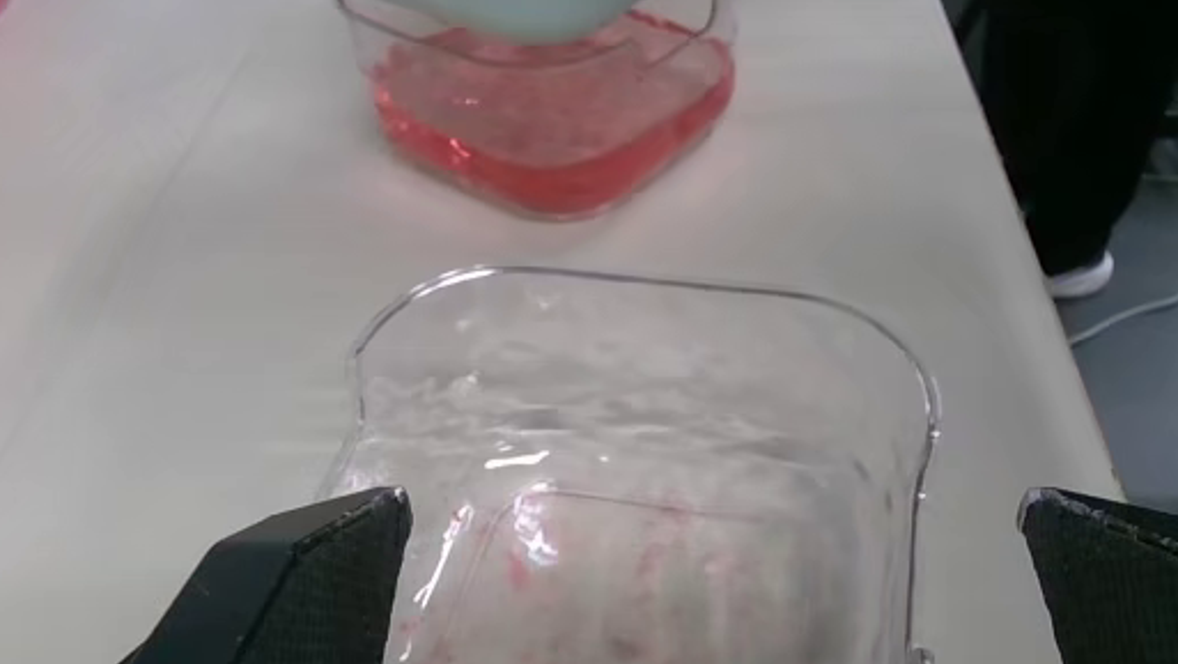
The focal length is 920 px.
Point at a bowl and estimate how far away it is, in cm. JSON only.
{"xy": [552, 129], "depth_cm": 36.5}
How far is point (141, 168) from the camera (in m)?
0.440
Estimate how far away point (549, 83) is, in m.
0.362
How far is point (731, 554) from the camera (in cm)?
28.3
